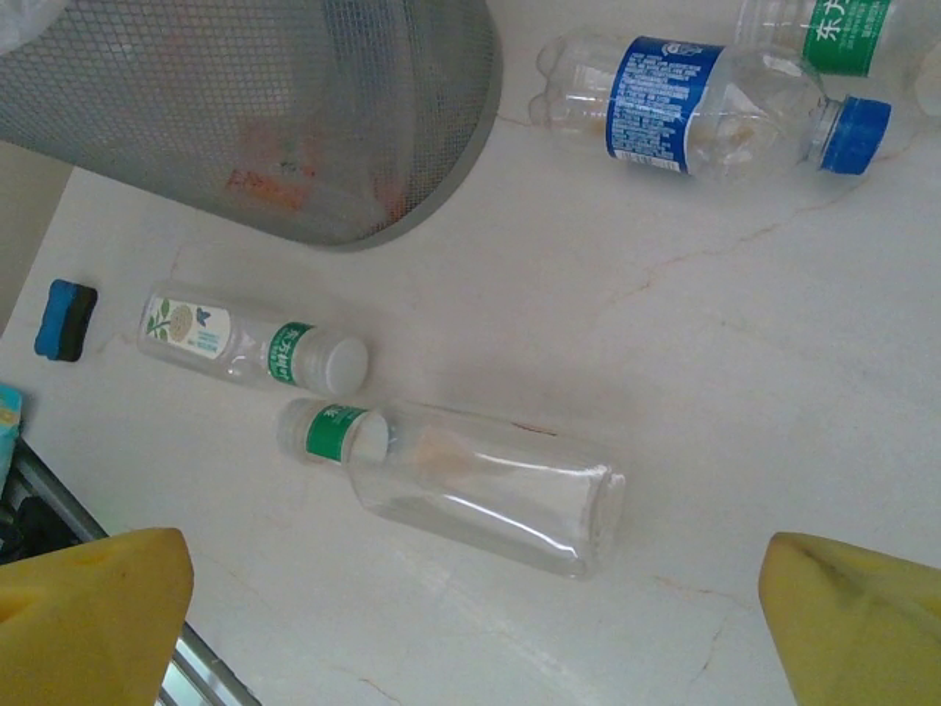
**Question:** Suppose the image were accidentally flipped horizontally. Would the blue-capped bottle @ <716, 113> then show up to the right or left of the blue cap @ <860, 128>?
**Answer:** Right.

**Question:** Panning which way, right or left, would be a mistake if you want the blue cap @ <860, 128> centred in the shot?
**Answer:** Left.

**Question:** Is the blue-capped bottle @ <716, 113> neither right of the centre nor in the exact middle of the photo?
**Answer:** No.

